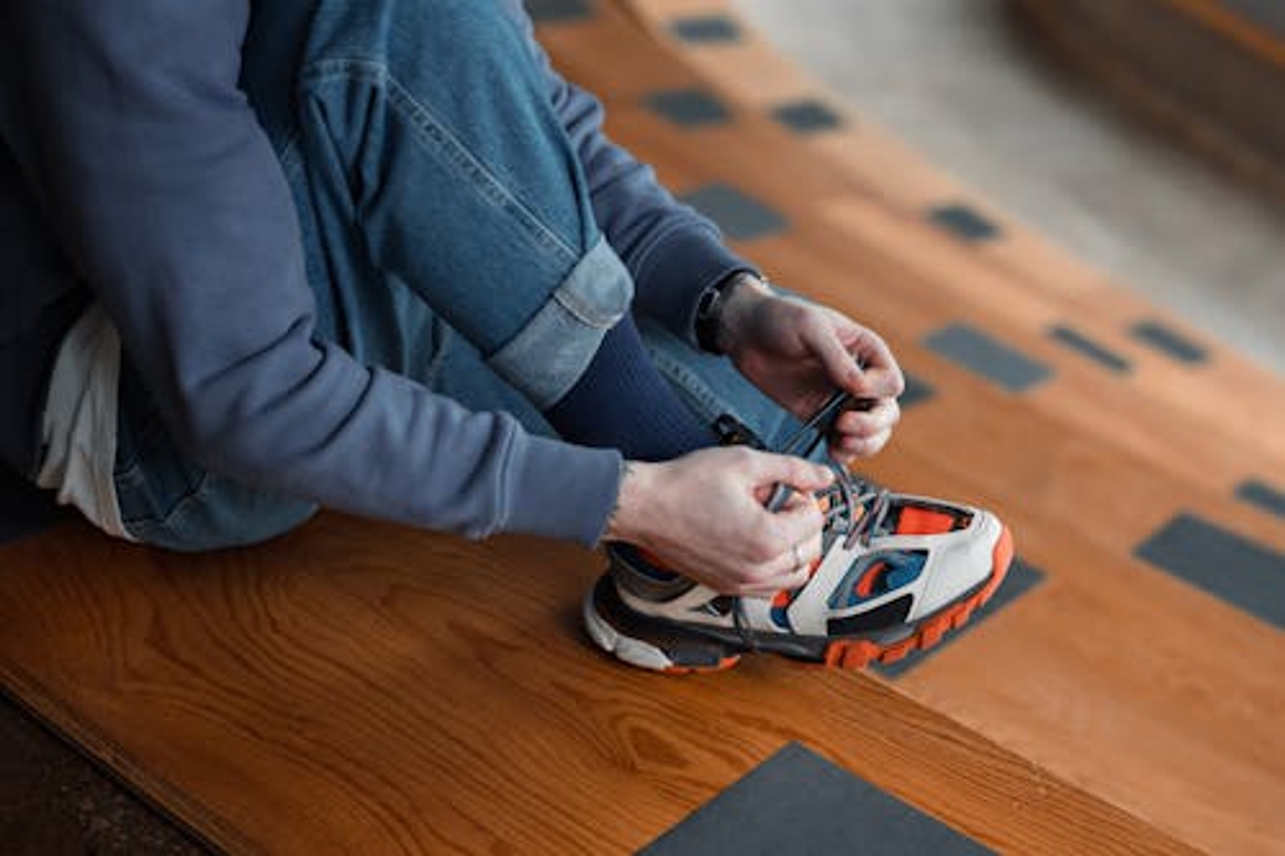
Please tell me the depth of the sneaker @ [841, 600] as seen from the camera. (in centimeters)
about 178.0 cm
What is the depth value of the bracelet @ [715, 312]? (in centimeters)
about 187.7 cm
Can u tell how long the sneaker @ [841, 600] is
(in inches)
about 12.4 in
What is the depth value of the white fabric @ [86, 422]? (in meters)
about 1.728 m
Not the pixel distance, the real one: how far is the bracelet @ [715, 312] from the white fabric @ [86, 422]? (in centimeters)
about 48.4 cm
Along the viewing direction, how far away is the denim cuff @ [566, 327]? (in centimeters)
about 165.4 cm
